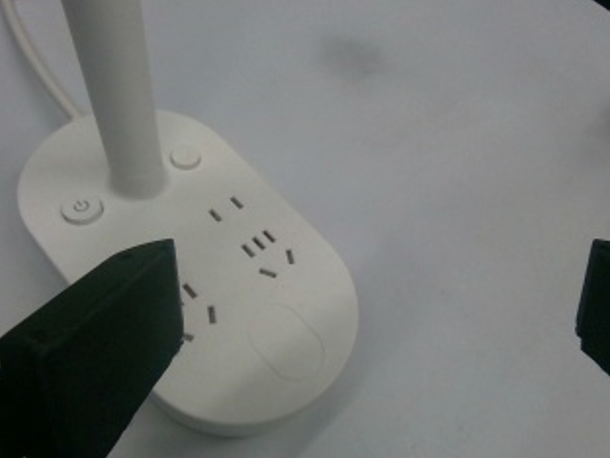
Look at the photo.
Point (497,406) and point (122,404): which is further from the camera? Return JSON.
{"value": "point (497,406)"}
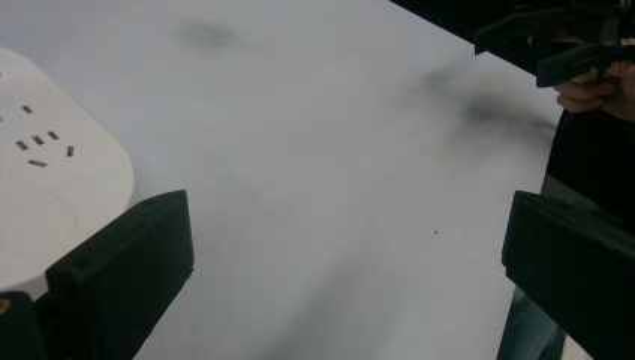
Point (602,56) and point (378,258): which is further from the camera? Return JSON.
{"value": "point (602,56)"}
